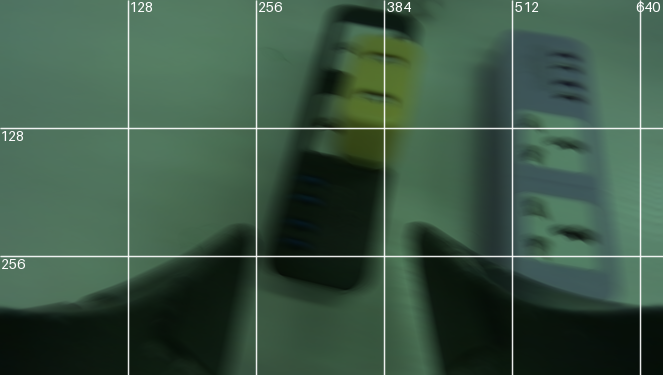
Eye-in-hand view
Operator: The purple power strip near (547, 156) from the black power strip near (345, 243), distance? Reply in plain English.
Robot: Estimated: 11.5 centimeters.
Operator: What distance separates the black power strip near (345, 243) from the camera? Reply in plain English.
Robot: Estimated at 15.2 centimeters.
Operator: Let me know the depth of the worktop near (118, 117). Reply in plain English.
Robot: I'd say 21.1 centimeters.
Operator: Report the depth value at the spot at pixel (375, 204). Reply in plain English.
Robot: 15.8 centimeters from the camera.
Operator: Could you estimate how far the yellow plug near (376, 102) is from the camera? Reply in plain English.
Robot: Roughly 12.4 centimeters from the viewpoint.
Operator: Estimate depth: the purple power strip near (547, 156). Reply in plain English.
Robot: Somewhere near 17.3 centimeters.
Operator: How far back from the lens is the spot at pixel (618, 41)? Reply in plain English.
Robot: Around 24.6 centimeters.
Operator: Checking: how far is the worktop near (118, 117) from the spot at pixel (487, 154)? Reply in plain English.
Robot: They're about 22.9 centimeters apart.
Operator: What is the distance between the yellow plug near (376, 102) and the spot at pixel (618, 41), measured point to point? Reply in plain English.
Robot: 24.1 centimeters or so.
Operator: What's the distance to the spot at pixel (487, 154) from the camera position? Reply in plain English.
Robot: I'd estimate 20.0 centimeters.
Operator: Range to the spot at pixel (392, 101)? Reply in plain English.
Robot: 12.5 centimeters or so.
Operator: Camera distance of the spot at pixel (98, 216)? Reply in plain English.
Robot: The spot at pixel (98, 216) sits about 18.7 centimeters away.
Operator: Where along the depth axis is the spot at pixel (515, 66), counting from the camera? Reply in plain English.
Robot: Roughly 19.6 centimeters from the viewpoint.
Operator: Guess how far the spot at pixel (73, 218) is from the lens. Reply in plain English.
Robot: Around 18.6 centimeters.
